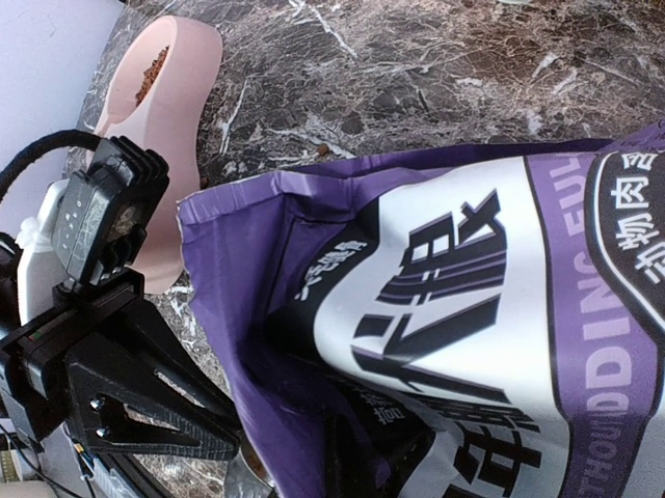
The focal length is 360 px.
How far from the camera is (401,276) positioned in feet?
0.252

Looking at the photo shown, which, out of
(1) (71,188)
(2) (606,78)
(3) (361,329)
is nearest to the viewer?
(3) (361,329)

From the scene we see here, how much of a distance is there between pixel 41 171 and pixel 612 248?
0.763m

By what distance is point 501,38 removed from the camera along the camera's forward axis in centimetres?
17.5

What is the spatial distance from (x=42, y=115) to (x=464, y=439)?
2.524ft

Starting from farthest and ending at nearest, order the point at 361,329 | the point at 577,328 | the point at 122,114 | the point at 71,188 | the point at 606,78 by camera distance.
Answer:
1. the point at 122,114
2. the point at 606,78
3. the point at 71,188
4. the point at 361,329
5. the point at 577,328

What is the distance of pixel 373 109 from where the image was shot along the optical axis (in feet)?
0.712

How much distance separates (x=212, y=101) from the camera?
0.304 m

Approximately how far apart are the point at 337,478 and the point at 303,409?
2.3 centimetres

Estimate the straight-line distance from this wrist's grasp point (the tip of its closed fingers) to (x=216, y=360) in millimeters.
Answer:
193

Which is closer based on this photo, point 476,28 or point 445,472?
point 445,472

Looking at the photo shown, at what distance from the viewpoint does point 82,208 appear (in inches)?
3.96

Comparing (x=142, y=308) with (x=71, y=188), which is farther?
(x=142, y=308)

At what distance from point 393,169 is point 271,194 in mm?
41

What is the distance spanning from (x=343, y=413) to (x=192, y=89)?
1.016ft

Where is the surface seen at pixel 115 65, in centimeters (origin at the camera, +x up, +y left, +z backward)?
(30.7, 34.5, -47.1)

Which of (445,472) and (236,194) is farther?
(236,194)

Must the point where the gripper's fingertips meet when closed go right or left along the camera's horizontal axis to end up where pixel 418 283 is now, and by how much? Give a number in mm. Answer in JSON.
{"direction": "right", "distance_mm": 19}

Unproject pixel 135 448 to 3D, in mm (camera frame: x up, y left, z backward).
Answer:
(-94, 88, -134)

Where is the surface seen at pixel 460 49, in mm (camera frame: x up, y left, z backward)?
(126, -87, -189)

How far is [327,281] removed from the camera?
0.305 feet

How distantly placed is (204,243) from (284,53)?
0.226 meters

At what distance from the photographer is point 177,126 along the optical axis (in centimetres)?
29.2

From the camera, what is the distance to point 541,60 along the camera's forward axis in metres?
0.162

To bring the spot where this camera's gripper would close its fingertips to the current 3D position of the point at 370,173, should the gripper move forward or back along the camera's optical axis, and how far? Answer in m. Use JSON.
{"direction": "forward", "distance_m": 0.025}

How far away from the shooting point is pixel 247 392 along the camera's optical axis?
7.5 cm

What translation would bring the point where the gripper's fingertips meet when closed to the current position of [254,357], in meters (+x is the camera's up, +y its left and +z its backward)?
(0.025, 0.018, 0.008)
